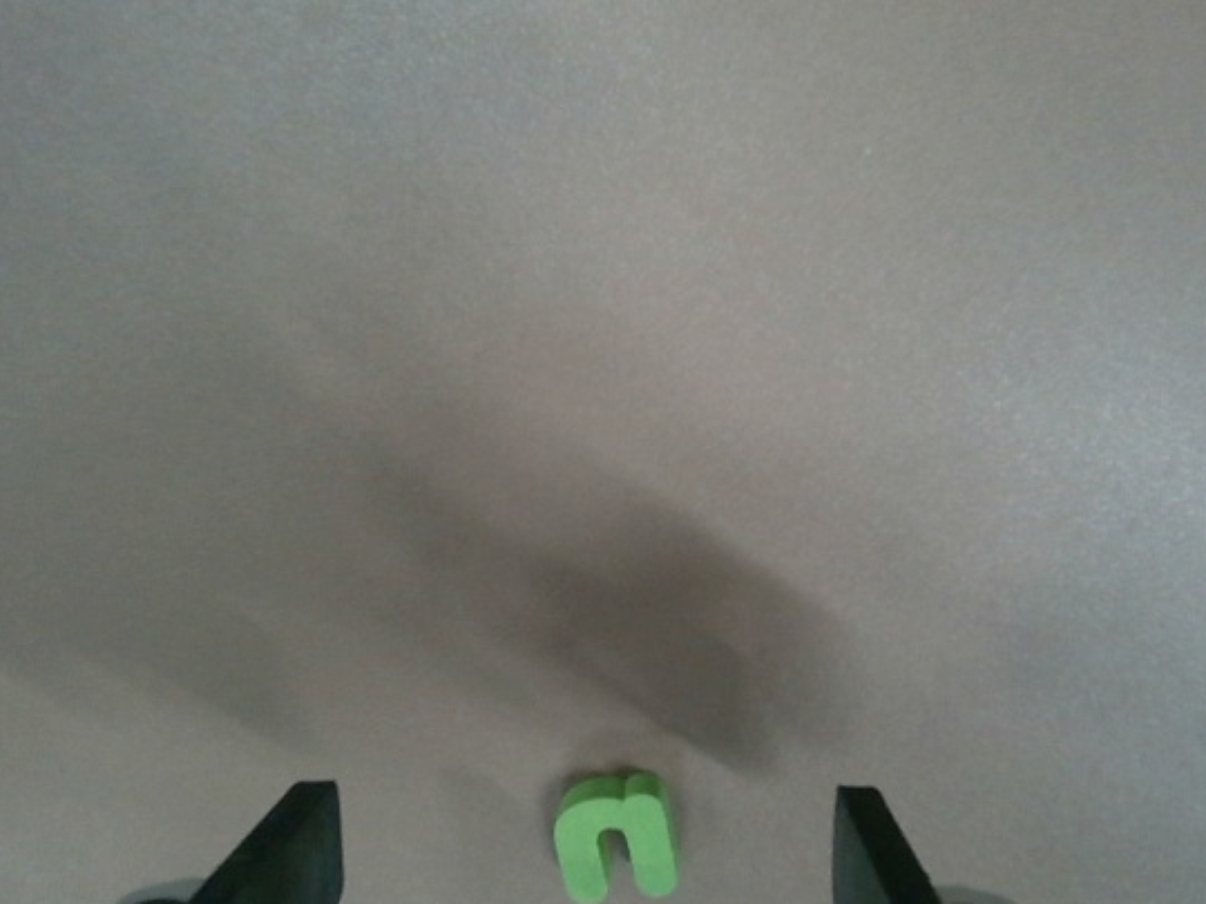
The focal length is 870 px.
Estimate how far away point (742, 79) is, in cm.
14.2
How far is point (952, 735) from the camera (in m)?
0.169
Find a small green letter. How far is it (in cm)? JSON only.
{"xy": [630, 806], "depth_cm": 16.9}
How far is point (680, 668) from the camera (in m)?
0.169
